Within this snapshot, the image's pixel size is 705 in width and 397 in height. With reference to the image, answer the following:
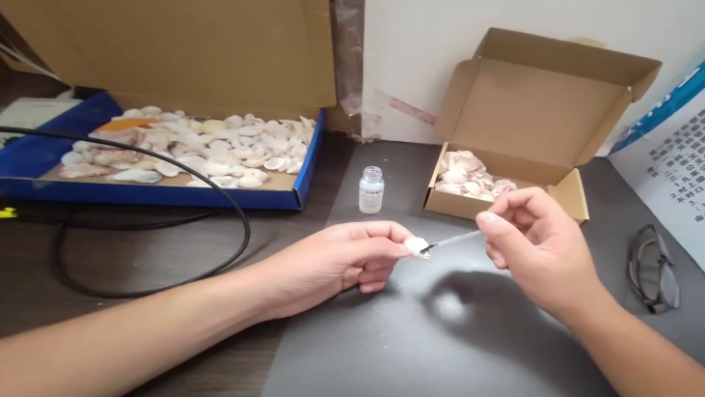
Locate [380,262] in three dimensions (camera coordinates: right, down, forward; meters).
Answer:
(0.021, 0.062, 0.219)

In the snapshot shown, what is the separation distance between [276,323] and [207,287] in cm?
7.6

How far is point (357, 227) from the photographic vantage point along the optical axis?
235mm

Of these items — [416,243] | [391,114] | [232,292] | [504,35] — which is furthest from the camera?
[391,114]

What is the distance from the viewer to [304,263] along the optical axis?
0.192 meters

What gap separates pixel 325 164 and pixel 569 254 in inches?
12.10

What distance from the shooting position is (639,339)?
5.71 inches

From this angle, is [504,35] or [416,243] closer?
[416,243]

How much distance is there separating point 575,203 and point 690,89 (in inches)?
10.08

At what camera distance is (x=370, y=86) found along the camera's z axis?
0.390 m

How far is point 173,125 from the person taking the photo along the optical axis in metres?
0.438

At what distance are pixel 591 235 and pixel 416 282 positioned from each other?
0.952 ft

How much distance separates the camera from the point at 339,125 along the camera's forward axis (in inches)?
18.61

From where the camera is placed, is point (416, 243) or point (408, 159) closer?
point (416, 243)

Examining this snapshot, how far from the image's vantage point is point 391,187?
14.65 inches

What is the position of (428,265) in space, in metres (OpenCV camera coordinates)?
(0.072, 0.085, 0.275)

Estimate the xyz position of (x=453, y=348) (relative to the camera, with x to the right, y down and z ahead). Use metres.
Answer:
(0.075, 0.151, 0.204)

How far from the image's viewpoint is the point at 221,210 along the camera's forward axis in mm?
335

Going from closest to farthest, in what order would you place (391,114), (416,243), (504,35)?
(416,243) → (504,35) → (391,114)

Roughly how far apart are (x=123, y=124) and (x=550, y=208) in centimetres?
48.2

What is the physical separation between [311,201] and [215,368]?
20.7cm

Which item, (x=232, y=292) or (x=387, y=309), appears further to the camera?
(x=387, y=309)

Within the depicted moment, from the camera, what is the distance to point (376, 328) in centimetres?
22.4
